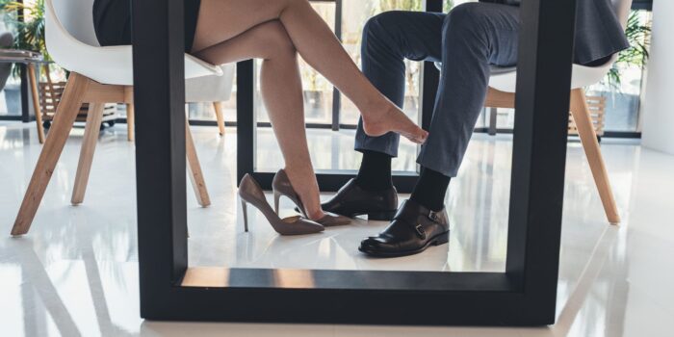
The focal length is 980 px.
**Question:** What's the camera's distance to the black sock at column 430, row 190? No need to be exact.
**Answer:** 2.5 m

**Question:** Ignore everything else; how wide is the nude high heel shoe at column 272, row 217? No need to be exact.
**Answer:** 0.1 m

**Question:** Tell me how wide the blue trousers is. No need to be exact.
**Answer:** 0.5 m

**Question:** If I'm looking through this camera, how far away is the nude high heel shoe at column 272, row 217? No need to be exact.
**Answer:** 2.8 m

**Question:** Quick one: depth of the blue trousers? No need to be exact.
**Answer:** 2.5 m

